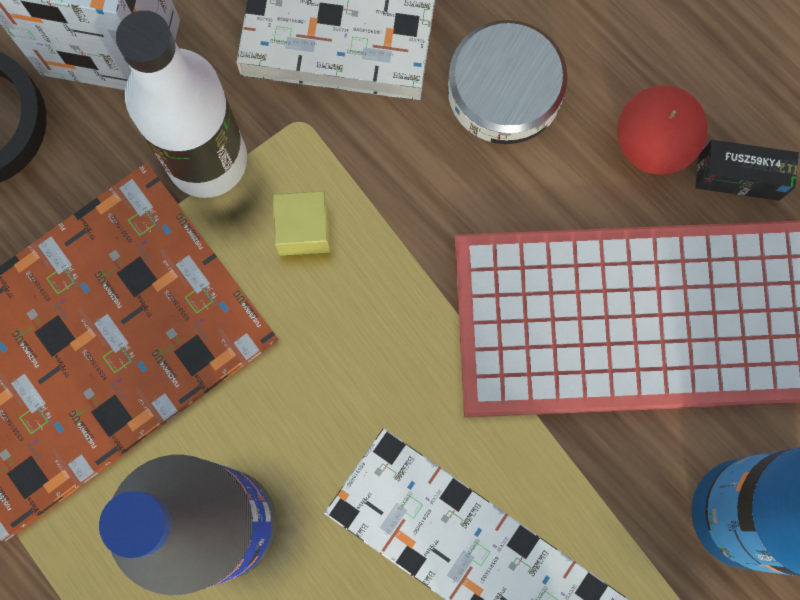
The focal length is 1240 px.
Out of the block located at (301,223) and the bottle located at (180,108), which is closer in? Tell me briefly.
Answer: The bottle, it seems.
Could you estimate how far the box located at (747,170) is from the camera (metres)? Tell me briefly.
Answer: The box located at (747,170) sits about 0.867 m away.
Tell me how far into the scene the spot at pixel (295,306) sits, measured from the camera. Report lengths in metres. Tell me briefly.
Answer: I'd estimate 0.887 m.
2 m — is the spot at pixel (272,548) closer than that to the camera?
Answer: yes
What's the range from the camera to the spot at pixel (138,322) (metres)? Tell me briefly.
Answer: It's roughly 0.871 m from the lens.
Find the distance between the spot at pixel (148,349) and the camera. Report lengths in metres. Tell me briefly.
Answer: I'd say 0.868 m.
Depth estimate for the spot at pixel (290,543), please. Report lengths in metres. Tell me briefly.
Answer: 0.857 m, roughly.
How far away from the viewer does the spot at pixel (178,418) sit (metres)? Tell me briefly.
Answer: It's roughly 0.872 m from the lens.
